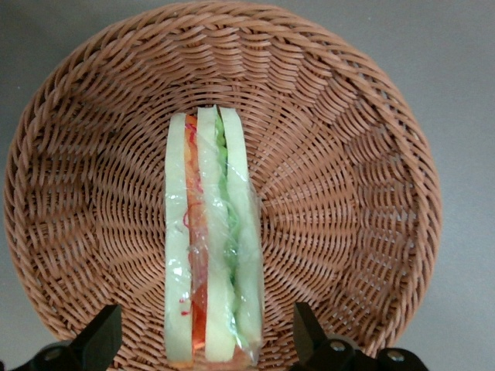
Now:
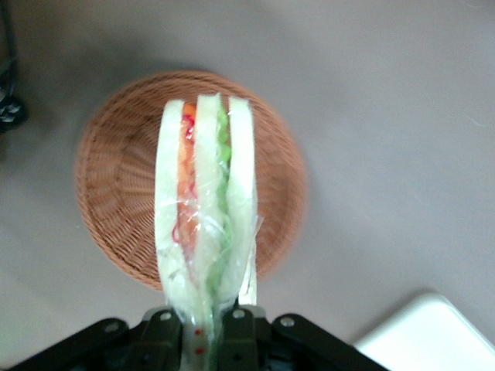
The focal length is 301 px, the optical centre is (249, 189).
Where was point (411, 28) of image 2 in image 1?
out of view
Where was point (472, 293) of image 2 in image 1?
out of view
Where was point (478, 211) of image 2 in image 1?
out of view
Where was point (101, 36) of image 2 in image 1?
out of view
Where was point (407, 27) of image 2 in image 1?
out of view
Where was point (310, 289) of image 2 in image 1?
out of view
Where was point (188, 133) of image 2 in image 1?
moved
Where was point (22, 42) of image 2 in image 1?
out of view
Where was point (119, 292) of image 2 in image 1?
out of view
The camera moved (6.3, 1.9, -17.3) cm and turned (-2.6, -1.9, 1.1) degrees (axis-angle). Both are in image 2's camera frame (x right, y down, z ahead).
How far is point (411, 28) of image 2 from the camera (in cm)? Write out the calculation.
Same point in image 1: out of view, so can't triangulate
Depth by eye ≈ 36.0 cm
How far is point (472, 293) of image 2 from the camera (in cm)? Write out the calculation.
Same point in image 1: out of view, so can't triangulate
Depth by eye ≈ 44.5 cm
